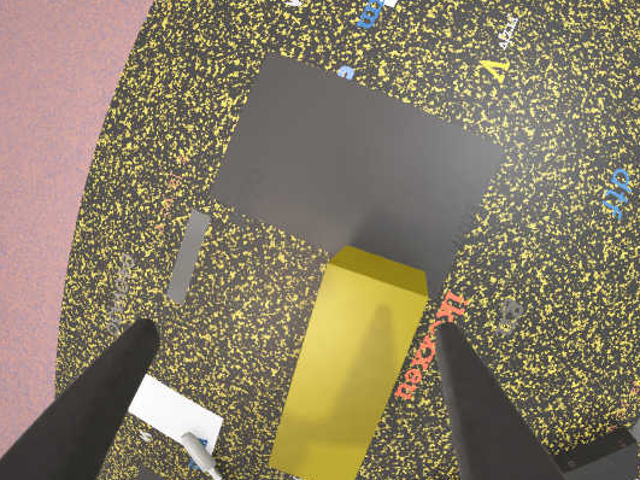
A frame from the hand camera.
How far is it from the fingertips to the box at 588,472?
9.0 inches
What is the fingertip distance to the block at 347,366?
3.0 inches
Please report the up or down distance, in the wrist camera image, between the gripper's pointing line and the plug.
7.0 inches down
